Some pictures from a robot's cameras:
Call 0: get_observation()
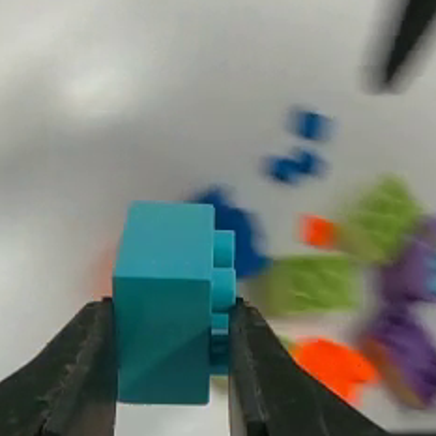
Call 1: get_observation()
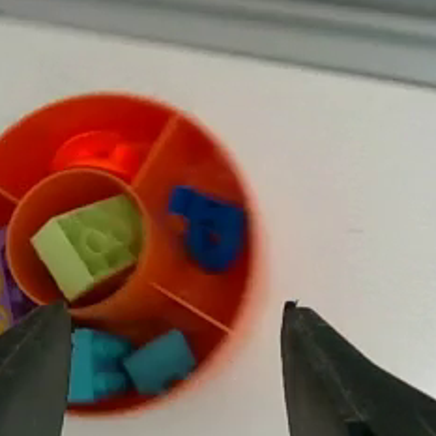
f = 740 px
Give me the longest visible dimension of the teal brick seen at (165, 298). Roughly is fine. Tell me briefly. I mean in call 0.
It comes to about 4 cm.
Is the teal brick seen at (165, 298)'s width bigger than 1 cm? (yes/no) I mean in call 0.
Yes.
